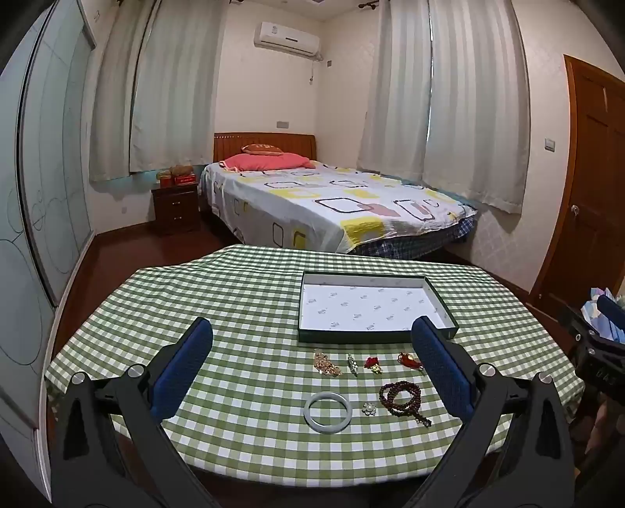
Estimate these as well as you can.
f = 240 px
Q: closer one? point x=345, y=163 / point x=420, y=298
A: point x=420, y=298
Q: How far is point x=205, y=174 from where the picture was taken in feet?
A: 7.2 feet
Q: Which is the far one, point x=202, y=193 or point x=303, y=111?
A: point x=303, y=111
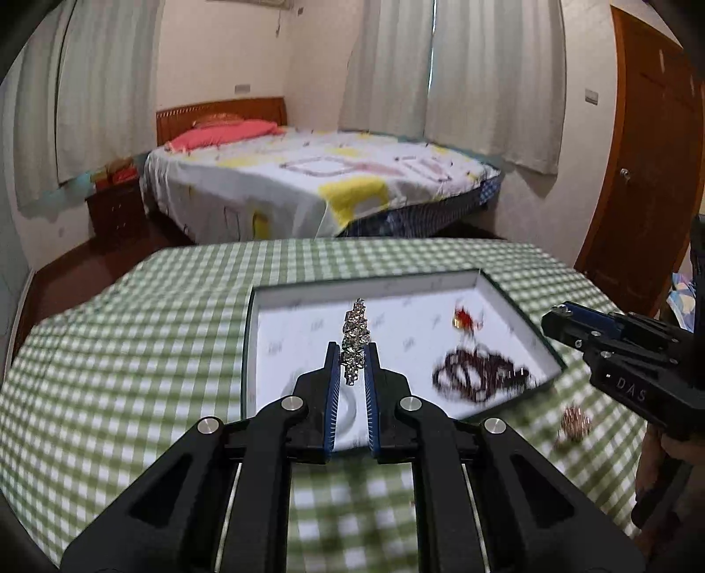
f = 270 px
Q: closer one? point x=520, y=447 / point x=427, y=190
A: point x=520, y=447
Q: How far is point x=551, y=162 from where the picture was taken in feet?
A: 3.9 feet
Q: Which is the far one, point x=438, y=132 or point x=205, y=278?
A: point x=438, y=132
